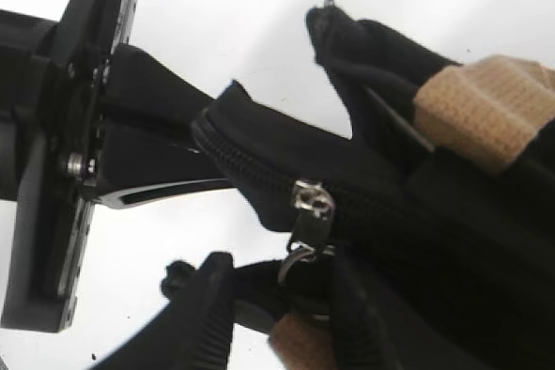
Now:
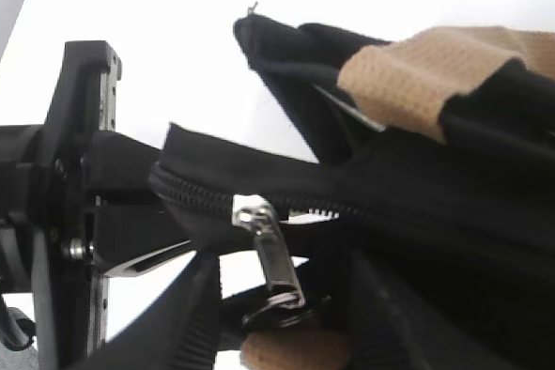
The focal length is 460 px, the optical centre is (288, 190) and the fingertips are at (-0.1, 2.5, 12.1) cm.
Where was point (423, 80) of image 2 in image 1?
[507, 117]
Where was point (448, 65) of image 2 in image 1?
[512, 100]
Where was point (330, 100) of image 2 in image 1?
[378, 104]
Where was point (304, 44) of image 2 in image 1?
[365, 43]
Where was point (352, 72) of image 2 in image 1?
[434, 91]
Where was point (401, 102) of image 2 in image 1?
[481, 134]
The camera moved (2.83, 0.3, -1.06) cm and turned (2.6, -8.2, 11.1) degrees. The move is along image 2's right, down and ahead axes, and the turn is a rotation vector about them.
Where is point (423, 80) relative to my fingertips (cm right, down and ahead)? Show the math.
Same point in image 1: (507, 117)
Lens distortion: small
Corrected for the turn = (507, 117) rotated by (-2.6, 8.2, -11.1) degrees = (573, 83)
Parallax in x = 573 - 423 = 150 px
Pixels from centre = 573 - 288 = 285 px
Depth = (focal length * move right - pixels from centre * move ahead) / parallax = (460 * 2.83 - 285 * (-1.06)) / 150 = (1301.8 - (-302.1)) / 150 = 1603.9 / 150 = 10.7 cm
Right of the camera = (x - centre x) * depth / focal length = (423 - 288) * 10.7 / 460 = 3.1 cm
Down from the camera = (y - centre y) * depth / focal length = (80 - 190) * 10.7 / 460 = -2.6 cm
Offset = (right, down, depth) - fingertips = (3.1, -2.6, 10.7) - (-0.1, 2.5, 12.1) = (3.2, -5.1, -1.4) cm
Between the fingers? no
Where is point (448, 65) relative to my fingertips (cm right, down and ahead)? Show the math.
Same point in image 1: (512, 100)
Lens distortion: small
Corrected for the turn = (512, 100) rotated by (-2.6, 8.2, -11.1) degrees = (575, 64)
Parallax in x = 575 - 448 = 127 px
Pixels from centre = 575 - 288 = 287 px
Depth = (focal length * move right - pixels from centre * move ahead) / parallax = (460 * 2.83 - 287 * (-1.06)) / 127 = (1301.8 - (-304.22)) / 127 = 1606.02 / 127 = 12.6 cm
Right of the camera = (x - centre x) * depth / focal length = (448 - 288) * 12.6 / 460 = 4.4 cm
Down from the camera = (y - centre y) * depth / focal length = (65 - 190) * 12.6 / 460 = -3.4 cm
Offset = (right, down, depth) - fingertips = (4.4, -3.4, 12.6) - (-0.1, 2.5, 12.1) = (4.5, -5.9, 0.5) cm
Between the fingers? no
